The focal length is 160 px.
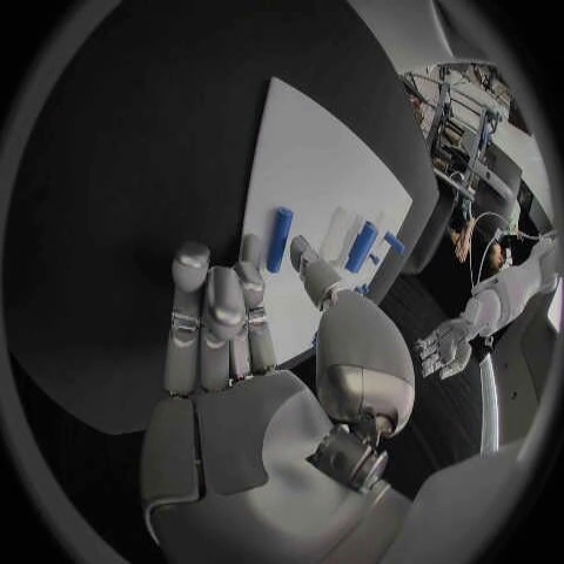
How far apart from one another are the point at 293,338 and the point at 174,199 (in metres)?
0.287

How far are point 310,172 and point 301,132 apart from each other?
0.032 meters

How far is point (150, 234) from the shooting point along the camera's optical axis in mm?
96

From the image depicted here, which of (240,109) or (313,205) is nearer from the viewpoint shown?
(240,109)

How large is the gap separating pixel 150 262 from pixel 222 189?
0.254 feet

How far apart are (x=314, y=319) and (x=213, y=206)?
0.863 ft

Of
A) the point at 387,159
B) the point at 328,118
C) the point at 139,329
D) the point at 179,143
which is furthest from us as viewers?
the point at 387,159

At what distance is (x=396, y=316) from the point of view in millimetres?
1684

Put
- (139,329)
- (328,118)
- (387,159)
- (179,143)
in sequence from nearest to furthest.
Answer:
(179,143) → (328,118) → (139,329) → (387,159)

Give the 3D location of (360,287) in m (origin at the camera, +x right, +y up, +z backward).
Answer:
(0.194, -0.011, -0.341)

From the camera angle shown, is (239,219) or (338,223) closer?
(239,219)

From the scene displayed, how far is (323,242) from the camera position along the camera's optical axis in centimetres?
19.3

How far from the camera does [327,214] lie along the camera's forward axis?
169 millimetres

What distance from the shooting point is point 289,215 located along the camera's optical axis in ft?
0.433

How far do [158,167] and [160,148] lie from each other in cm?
1.0

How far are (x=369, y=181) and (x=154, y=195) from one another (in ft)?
0.759

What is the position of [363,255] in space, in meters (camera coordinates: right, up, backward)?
(0.121, 0.029, -0.200)

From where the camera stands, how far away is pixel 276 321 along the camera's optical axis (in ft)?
0.793

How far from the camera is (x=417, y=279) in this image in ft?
7.110

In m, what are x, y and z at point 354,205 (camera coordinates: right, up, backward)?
(0.100, 0.079, -0.182)

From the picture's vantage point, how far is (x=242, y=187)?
0.117 metres

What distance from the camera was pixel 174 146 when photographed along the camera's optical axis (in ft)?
0.248

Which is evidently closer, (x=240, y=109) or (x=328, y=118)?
(x=240, y=109)
